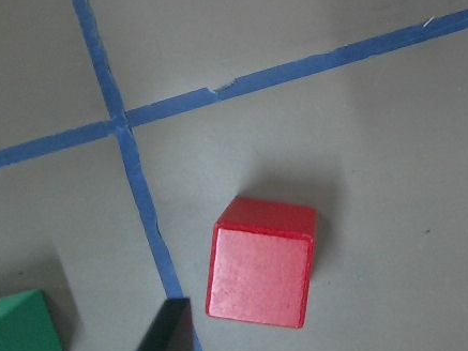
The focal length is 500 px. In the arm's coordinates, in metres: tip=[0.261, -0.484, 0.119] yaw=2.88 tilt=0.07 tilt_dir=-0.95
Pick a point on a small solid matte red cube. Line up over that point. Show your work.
Small solid matte red cube: at (263, 239)
Spot straight below the gripper: (337, 212)
Error right in the picture: about -0.035 m
Error up in the picture: about 0.000 m
Picture right, in the arm's axes = (cos(yaw), sin(yaw)) = (cos(2.88), sin(2.88)) = (-0.966, 0.259)
Picture up, in the arm's axes = (-sin(yaw), cos(yaw)) = (-0.259, -0.966)
Move = error right * picture right + error up * picture up = -0.035 * (-0.966, 0.259) + 0.000 * (-0.259, -0.966) = (0.034, -0.009) m
New position = tip + move = (0.261, -0.484) + (0.034, -0.009) = (0.295, -0.493) m
Distance to move = sqrt(0.034^2 + (-0.009)^2) = 0.035 m
Already lined up (within 0.02 m)? 0.035 >= 0.02, so no
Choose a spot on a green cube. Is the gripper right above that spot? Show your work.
Green cube: at (9, 345)
Spot straight below the gripper: (337, 212)
Error right in the picture: about -0.176 m
Error up in the picture: about -0.061 m
Picture right, in the arm's axes = (cos(yaw), sin(yaw)) = (cos(2.88), sin(2.88)) = (-0.966, 0.259)
Picture up, in the arm's axes = (-sin(yaw), cos(yaw)) = (-0.259, -0.966)
Move = error right * picture right + error up * picture up = -0.176 * (-0.966, 0.259) + (-0.061) * (-0.259, -0.966) = (0.186, 0.013) m
New position = tip + move = (0.261, -0.484) + (0.186, 0.013) = (0.447, -0.471) m
Distance to move = sqrt(0.186^2 + 0.013^2) = 0.186 m
Lined up (within 0.02 m)? 0.186 >= 0.02, so no
